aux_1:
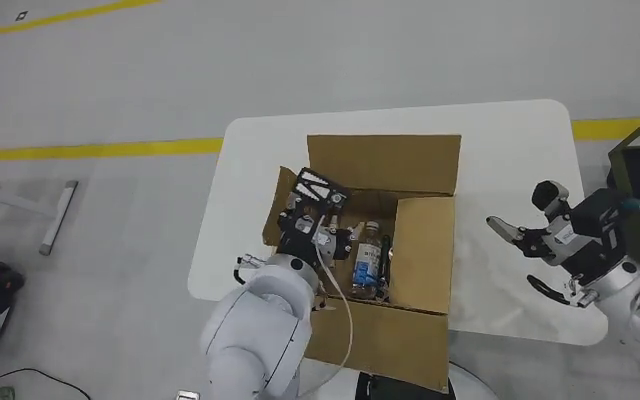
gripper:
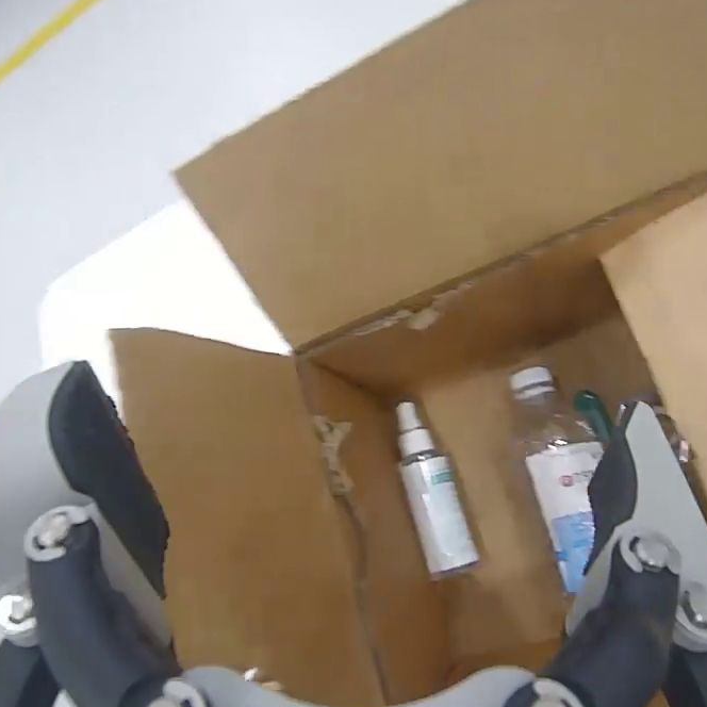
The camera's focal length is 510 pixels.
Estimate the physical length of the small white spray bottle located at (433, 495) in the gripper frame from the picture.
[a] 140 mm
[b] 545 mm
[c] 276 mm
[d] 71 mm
a
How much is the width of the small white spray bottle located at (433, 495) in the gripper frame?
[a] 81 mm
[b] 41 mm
b
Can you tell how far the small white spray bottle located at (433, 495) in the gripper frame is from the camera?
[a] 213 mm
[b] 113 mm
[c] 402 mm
c
